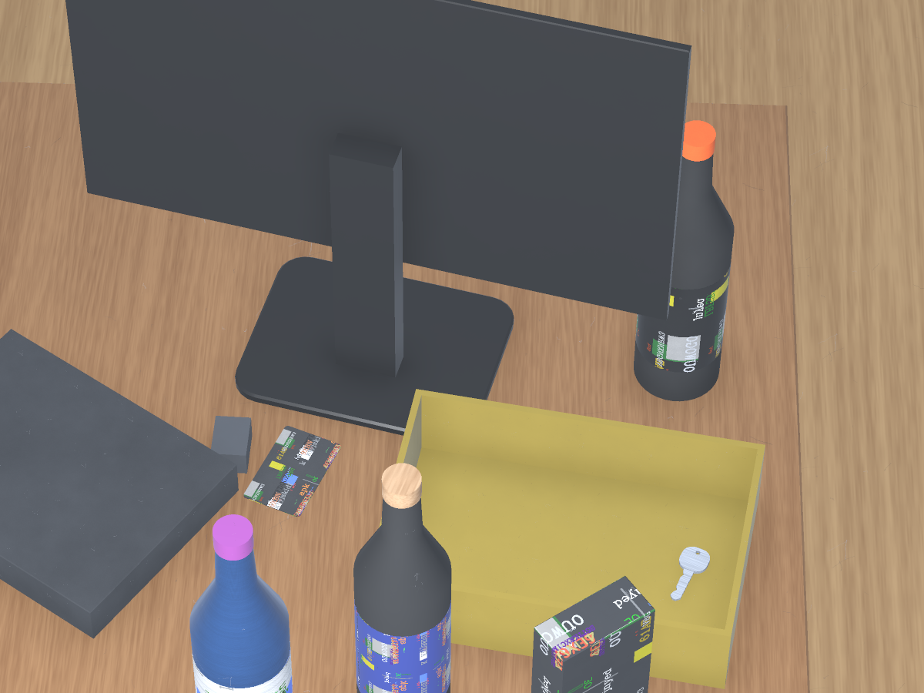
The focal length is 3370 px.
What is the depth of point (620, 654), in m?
2.625
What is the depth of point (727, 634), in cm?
270.6
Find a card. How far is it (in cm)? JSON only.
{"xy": [292, 471], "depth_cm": 290.2}
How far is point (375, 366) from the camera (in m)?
2.954
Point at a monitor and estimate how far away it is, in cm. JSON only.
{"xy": [392, 172], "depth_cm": 275.6}
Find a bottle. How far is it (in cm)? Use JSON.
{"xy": [239, 621], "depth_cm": 253.5}
